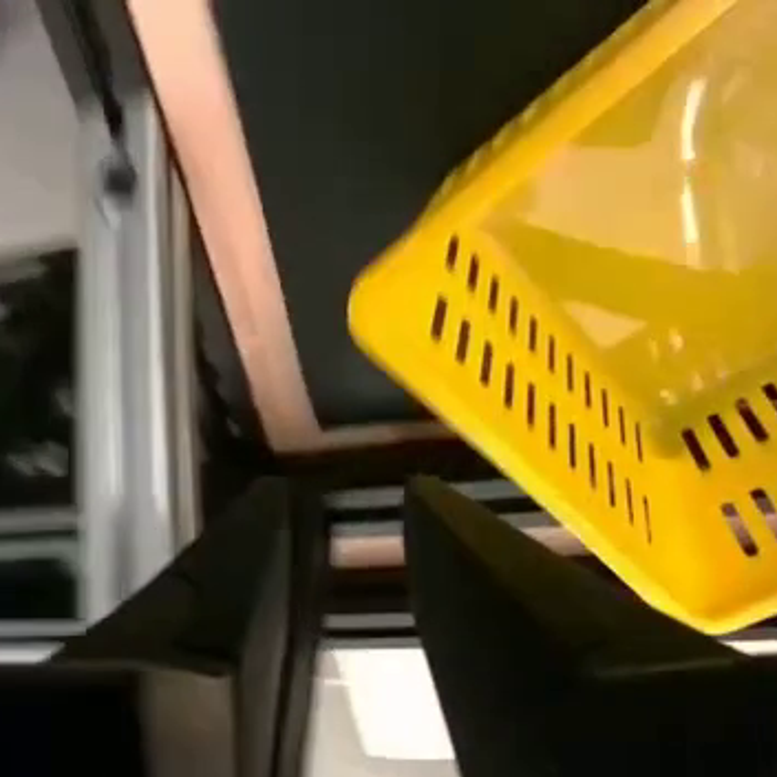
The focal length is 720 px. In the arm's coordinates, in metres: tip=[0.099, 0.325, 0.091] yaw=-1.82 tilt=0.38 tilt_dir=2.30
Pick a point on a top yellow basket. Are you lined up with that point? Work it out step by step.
Top yellow basket: at (683, 299)
Spot straight below the gripper: (400, 344)
Gap right in the image ≈ 0.066 m
Gap up in the image ≈ -0.010 m, after correcting for the viewing angle (in raw pixels, the point is above the landing spot)
Image right, in the arm's axes = (cos(yaw), sin(yaw)) = (cos(-1.82), sin(-1.82)) = (-0.247, -0.969)
Image up, in the arm's axes = (-sin(yaw), cos(yaw)) = (0.969, -0.247)
Move = gap right * image right + gap up * image up = 0.066 * (-0.247, -0.969) + (-0.010) * (0.969, -0.247) = (-0.026, -0.061) m
New position = tip + move = (0.099, 0.325) + (-0.026, -0.061) = (0.073, 0.264) m
Distance to move = sqrt((-0.026)^2 + (-0.061)^2) = 0.066 m
Lined up (within 0.02 m)? 0.066 >= 0.02, so no
